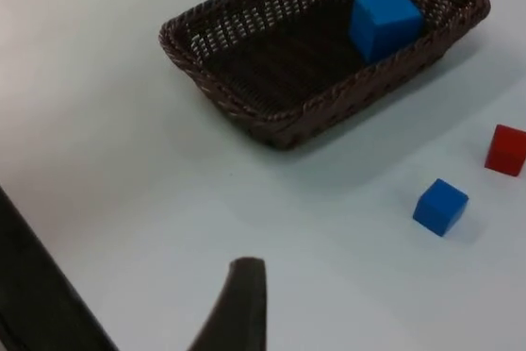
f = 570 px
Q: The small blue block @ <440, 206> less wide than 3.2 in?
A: Yep
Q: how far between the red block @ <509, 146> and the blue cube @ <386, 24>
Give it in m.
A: 0.158 m
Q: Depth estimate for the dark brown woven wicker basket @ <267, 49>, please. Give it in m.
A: 0.617 m
